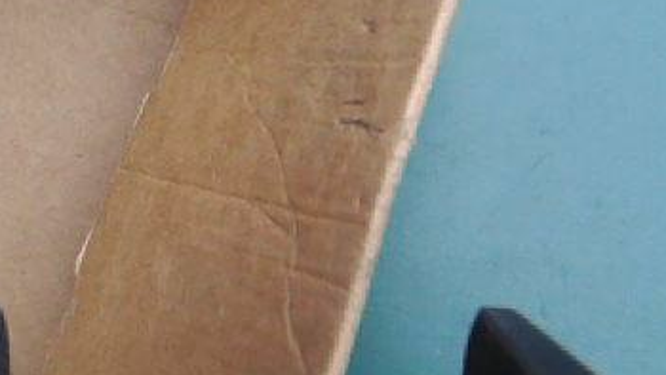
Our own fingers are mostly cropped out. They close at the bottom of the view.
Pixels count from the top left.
<question>Tell me the along-axis distance from the gripper's tips to the box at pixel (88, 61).
[a] 8.2 inches [b] 17.9 inches [c] 39.2 inches</question>
<answer>[a] 8.2 inches</answer>
<question>What left-right shift would put the TCP in line with the box?
[a] 1.9 inches to the left [b] 1.9 inches to the right</question>
<answer>[a] 1.9 inches to the left</answer>
